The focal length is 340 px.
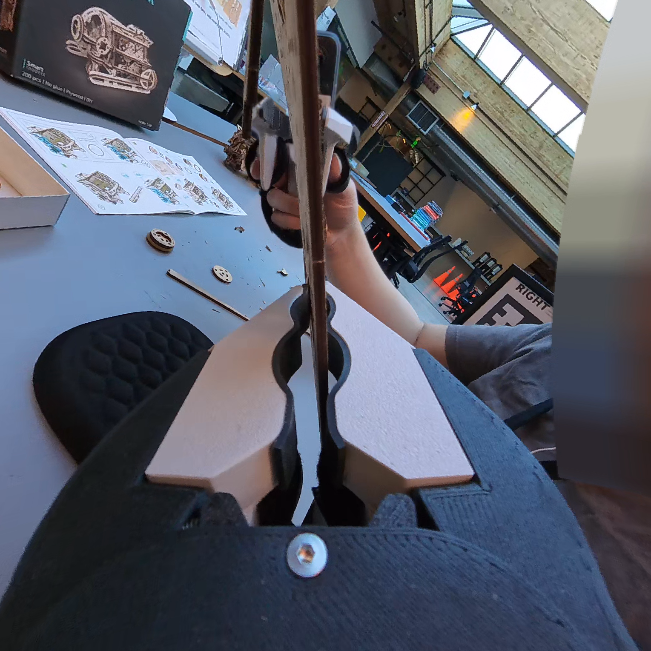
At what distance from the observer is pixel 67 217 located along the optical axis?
0.284 metres

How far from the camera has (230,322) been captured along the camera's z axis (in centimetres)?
35.1

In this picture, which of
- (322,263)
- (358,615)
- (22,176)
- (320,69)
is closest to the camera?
(358,615)

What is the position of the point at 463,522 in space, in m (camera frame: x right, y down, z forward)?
(0.023, 0.033, 0.059)

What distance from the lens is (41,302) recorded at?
0.716ft

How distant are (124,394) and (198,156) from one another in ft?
1.813

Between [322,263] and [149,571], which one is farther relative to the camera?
[322,263]

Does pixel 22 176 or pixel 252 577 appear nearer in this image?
pixel 252 577

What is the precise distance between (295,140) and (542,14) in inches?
205.30

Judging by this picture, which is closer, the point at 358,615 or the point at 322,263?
the point at 358,615

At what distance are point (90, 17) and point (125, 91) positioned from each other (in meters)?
0.082

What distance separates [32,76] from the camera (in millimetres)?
356

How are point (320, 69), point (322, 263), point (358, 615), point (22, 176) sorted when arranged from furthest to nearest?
point (320, 69)
point (22, 176)
point (322, 263)
point (358, 615)

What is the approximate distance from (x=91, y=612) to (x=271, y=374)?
0.171 ft

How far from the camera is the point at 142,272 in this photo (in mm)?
305

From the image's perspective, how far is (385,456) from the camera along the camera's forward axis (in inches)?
2.69

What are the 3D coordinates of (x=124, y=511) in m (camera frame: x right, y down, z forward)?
(-0.035, 0.032, 0.059)

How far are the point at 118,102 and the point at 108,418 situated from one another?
462 millimetres

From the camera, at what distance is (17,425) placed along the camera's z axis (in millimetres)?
168

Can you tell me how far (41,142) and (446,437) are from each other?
437mm

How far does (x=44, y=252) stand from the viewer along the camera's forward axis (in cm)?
24.5

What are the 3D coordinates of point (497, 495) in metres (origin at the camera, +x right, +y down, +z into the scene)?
(0.031, 0.030, 0.063)

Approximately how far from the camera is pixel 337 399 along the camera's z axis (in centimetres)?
8.1
